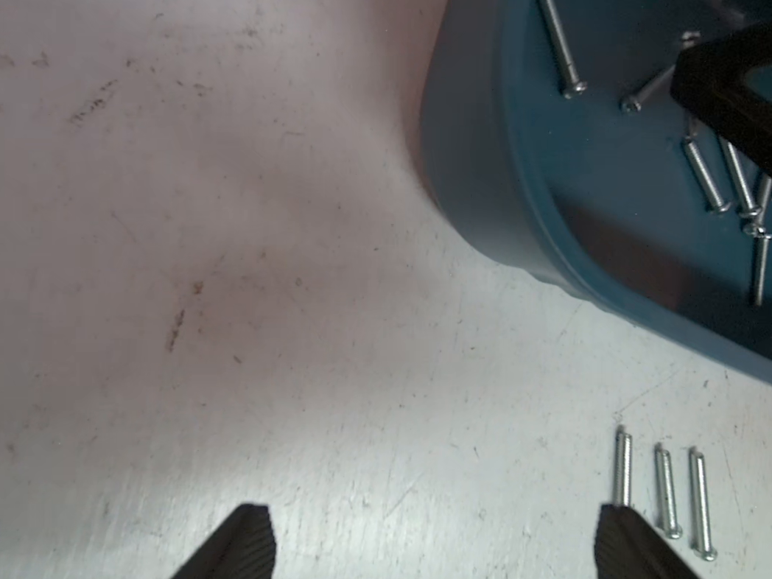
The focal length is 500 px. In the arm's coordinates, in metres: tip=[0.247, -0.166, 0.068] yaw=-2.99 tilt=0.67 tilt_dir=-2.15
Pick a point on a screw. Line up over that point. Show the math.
Screw: at (706, 552)
Spot straight below the gripper: (338, 441)
Offset right in the picture ~ 0.162 m
Offset up in the picture ~ -0.070 m
Picture right, in the arm's axes = (cos(yaw), sin(yaw)) = (cos(-2.99), sin(-2.99)) = (-0.989, -0.151)
Picture up, in the arm's axes = (-sin(yaw), cos(yaw)) = (0.151, -0.989)
Move = offset right * picture right + offset up * picture up = 0.162 * (-0.989, -0.151) + (-0.070) * (0.151, -0.989) = (-0.171, 0.045) m
New position = tip + move = (0.247, -0.166) + (-0.171, 0.045) = (0.076, -0.121) m
Distance to move = sqrt((-0.171)**2 + 0.045**2) = 0.177 m
Lined up already (within 0.02 m)? 0.177 >= 0.02, so no
